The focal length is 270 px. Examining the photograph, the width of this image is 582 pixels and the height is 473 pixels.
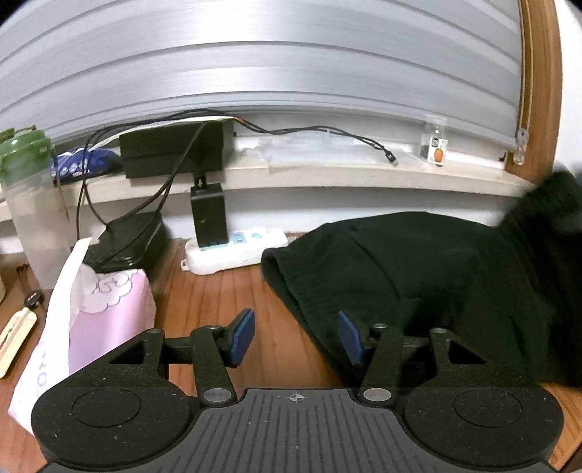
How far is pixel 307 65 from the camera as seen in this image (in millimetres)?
351

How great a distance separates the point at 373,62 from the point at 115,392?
49.0cm

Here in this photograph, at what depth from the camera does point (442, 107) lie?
415 mm

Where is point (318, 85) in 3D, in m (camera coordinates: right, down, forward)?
(0.033, -0.252, 0.370)

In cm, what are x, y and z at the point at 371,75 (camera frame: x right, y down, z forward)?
(12.2, -28.3, 37.2)

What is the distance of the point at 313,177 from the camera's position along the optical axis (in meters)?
0.341

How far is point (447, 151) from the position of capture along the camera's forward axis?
49.6 centimetres

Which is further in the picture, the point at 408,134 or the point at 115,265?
the point at 408,134

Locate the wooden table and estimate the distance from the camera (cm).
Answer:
(218, 295), 28.5 cm

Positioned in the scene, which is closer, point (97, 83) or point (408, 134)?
point (97, 83)

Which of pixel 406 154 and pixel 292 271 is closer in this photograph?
pixel 292 271

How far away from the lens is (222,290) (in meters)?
0.292

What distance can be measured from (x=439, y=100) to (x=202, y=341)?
539 millimetres

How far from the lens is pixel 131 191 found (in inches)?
11.71

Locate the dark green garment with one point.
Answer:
[418,262]

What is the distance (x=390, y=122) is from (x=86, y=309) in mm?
503

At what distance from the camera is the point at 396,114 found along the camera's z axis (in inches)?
16.05

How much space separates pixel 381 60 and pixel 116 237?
47.2 centimetres

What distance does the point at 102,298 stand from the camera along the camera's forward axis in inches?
6.60
